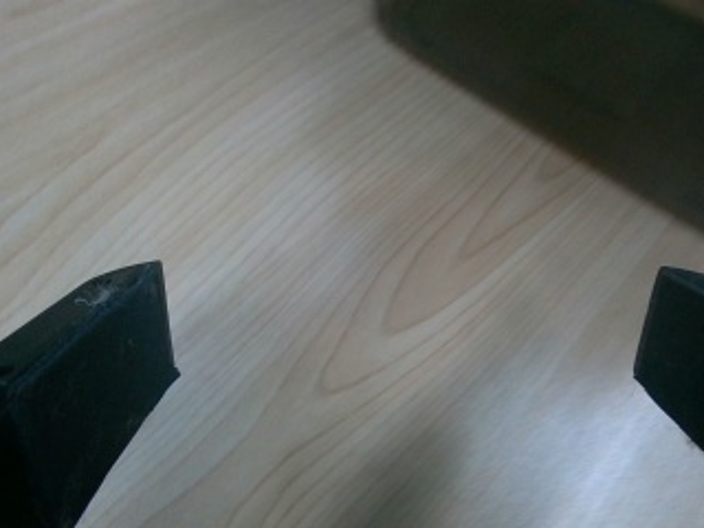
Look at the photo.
Prompt: Between pixel (67, 47) and pixel (366, 159), what's the distance in centimeters?
Response: Best guess: 14.5 cm.

Prompt: Pixel (500, 258) or pixel (67, 47), farther from camera?
Response: Looks like pixel (67, 47).

Prompt: With pixel (676, 346) as zero, what's the depth of pixel (588, 78) in centimeters?
Response: Pixel (588, 78) is 13.8 cm farther back.

Prompt: Guess how far pixel (366, 159) is from the lens. Report lengths in centimeters.
Response: I'd estimate 18.8 cm.

